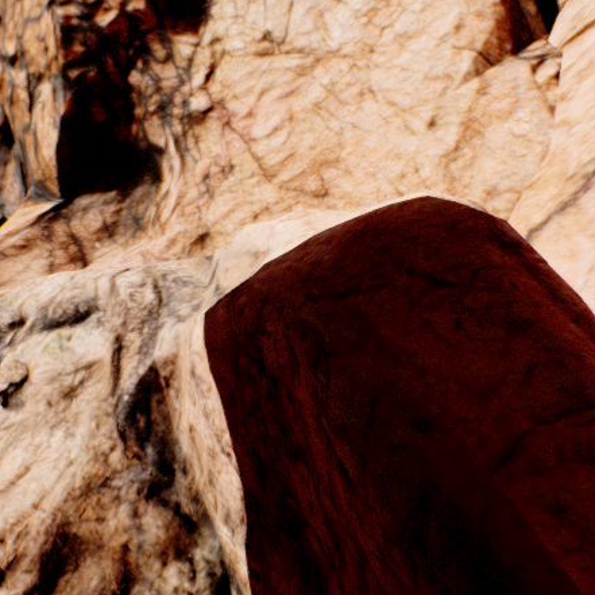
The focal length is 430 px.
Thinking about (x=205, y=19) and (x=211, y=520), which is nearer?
(x=211, y=520)

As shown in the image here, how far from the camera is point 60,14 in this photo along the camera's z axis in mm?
12884

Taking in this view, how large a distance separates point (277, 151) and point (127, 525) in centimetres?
936

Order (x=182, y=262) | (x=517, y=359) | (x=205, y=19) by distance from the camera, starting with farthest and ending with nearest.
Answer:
1. (x=205, y=19)
2. (x=182, y=262)
3. (x=517, y=359)

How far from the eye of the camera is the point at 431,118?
9609mm

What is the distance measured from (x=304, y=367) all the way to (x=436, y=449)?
70 centimetres

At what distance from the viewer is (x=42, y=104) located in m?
13.6

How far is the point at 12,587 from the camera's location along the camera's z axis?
3.60 metres

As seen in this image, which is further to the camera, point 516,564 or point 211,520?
point 211,520

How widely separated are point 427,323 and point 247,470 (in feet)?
6.19

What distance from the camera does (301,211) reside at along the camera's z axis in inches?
152

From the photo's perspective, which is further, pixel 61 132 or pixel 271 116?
pixel 61 132

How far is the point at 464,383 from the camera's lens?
5.61 ft

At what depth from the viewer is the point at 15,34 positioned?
47.0 ft

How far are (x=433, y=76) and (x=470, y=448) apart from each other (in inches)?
425

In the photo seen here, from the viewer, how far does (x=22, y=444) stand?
4522mm

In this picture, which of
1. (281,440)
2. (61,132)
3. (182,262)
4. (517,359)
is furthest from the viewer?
(61,132)

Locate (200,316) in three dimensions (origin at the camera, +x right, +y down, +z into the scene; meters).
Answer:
(-0.76, 0.15, 3.50)

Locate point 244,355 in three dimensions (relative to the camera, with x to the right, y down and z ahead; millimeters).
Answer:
(-333, 375, 2865)

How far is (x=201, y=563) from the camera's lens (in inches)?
160

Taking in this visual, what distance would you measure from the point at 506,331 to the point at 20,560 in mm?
4131

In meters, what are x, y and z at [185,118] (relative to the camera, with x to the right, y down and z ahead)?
(-3.22, -5.25, 12.69)

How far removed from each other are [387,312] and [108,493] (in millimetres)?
3489
